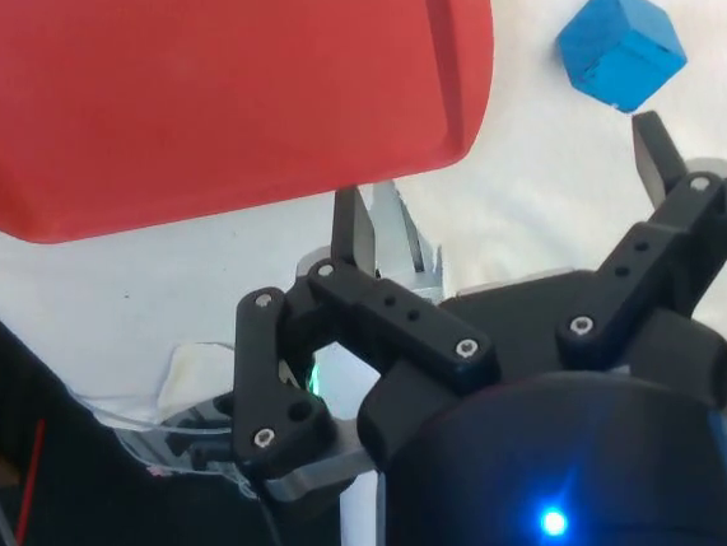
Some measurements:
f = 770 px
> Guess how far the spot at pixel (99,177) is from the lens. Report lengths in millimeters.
575
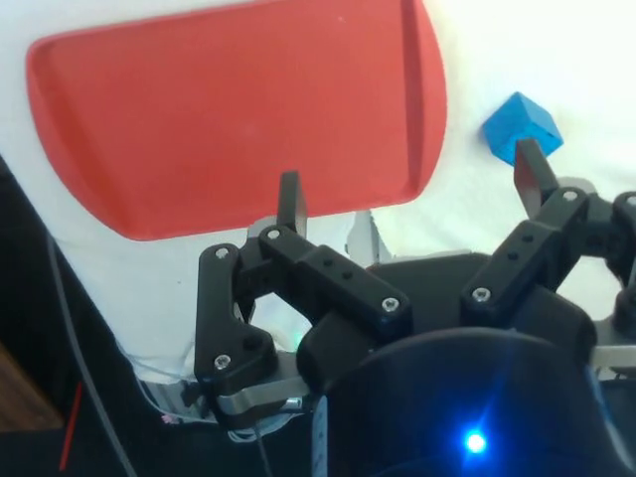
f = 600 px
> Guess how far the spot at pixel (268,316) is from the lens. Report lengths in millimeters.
832
